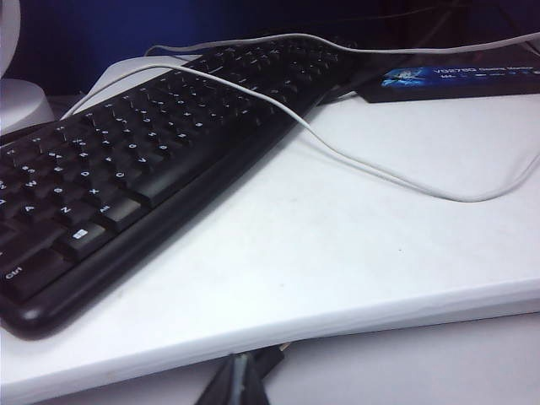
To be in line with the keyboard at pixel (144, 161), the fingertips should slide 73 millimetres left.
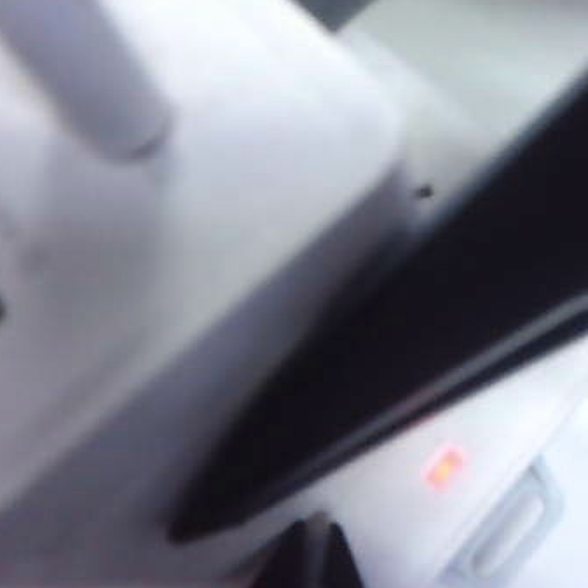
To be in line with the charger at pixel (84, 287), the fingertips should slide 12 millimetres left.
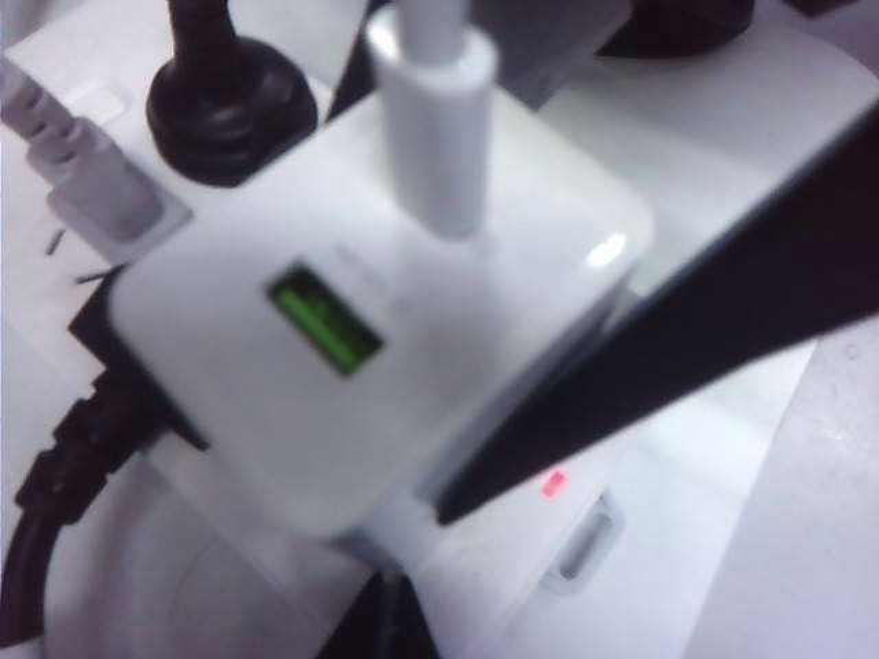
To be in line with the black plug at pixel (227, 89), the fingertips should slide 45 millimetres left.
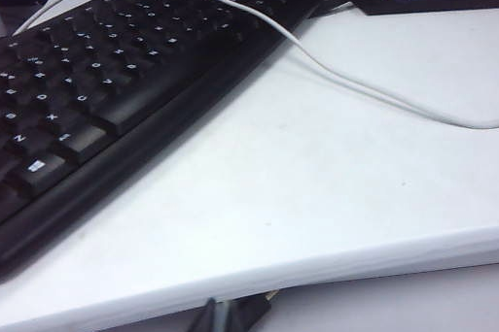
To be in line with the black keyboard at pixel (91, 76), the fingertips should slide 86 millimetres left.
